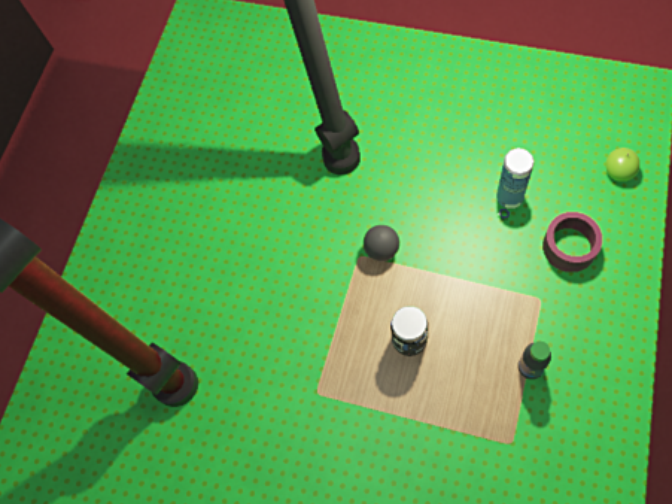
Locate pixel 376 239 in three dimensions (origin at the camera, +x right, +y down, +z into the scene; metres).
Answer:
(0.072, -0.022, 1.261)

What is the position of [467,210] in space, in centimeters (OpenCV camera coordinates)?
(24.8, -7.7, 133.8)

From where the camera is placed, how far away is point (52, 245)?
213.6 cm

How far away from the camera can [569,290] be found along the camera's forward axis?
49.43 inches

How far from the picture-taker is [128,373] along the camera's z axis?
1.130m

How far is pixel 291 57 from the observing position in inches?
59.74

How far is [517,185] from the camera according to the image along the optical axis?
4.084 feet

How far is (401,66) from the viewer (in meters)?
1.483

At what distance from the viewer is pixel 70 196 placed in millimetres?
2196

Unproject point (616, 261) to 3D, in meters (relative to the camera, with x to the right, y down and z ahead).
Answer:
(0.511, 0.018, 1.267)

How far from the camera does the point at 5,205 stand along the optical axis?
2.205 m

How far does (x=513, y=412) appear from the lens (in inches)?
46.48
